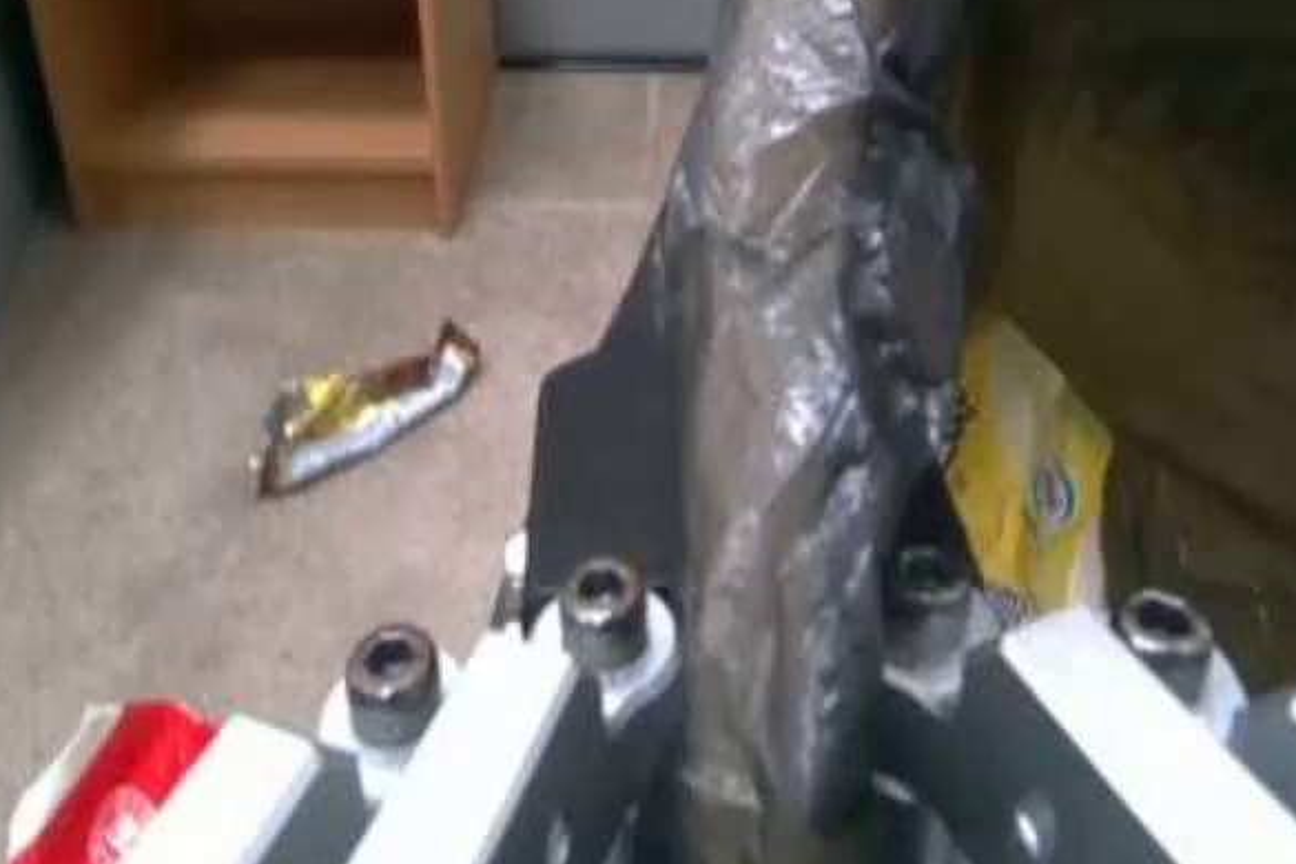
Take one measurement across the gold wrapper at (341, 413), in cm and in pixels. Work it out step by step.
Actual span ~ 19.1 cm
Edge pixels: (258, 452), (479, 350)
Span in the image = sqrt((479 - 258)**2 + (452 - 350)**2) = 243 px
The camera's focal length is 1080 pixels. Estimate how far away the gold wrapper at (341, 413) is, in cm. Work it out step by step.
Depth = focal length * actual span / span in the image = 1080 * 19.1 / 243 = 84.9 cm
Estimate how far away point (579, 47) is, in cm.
132.3
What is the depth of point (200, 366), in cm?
93.6
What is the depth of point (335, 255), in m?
1.050
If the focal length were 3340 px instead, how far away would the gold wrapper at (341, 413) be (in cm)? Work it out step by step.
Depth = focal length * actual span / span in the image = 3340 * 19.1 / 243 = 262.5 cm
